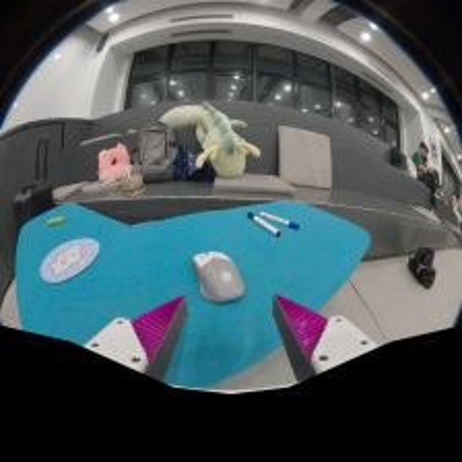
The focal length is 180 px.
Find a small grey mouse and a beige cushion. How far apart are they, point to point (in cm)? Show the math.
Small grey mouse: at (219, 279), depth ≈ 25.7 cm
Beige cushion: at (306, 157), depth ≈ 122.5 cm
Offset in the image plane ≈ 86.5 cm
Depth offset = 122.5 − 25.7 = 96.8 cm
Straight-line distance = √(offset in the image plane² + depth offset²) = √(86.5² + 96.8²) = 129.8 cm
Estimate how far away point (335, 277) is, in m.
0.32
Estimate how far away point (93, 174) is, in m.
1.21
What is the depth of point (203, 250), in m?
0.39
